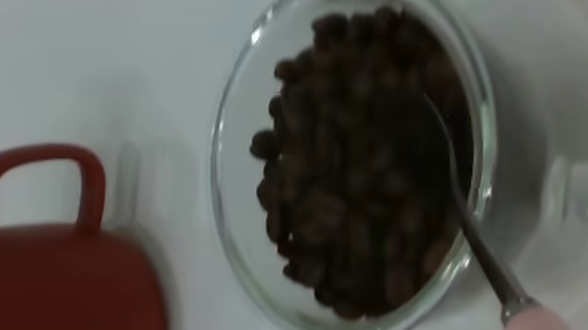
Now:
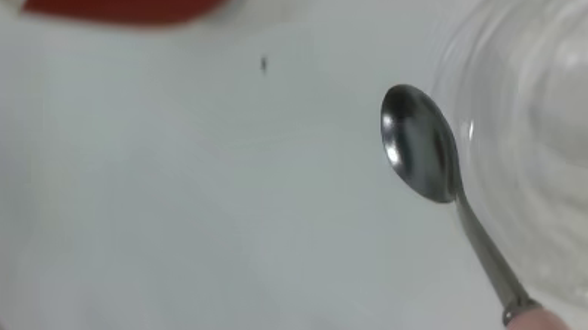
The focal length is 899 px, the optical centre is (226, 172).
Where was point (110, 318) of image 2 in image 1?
out of view
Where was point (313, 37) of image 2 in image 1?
out of view
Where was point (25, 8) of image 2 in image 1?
out of view
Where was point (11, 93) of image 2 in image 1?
out of view
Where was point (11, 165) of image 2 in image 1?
out of view
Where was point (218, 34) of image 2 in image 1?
out of view
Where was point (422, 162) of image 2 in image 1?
out of view
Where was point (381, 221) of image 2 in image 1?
out of view
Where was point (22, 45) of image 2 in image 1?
out of view
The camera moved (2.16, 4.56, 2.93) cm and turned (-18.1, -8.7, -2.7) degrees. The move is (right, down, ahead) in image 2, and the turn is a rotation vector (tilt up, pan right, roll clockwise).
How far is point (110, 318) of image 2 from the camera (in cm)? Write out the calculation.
Same point in image 1: out of view, so can't triangulate
Estimated depth ≈ 51.5 cm
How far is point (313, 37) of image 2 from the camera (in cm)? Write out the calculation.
Same point in image 1: out of view, so can't triangulate
Estimated depth ≈ 32.6 cm
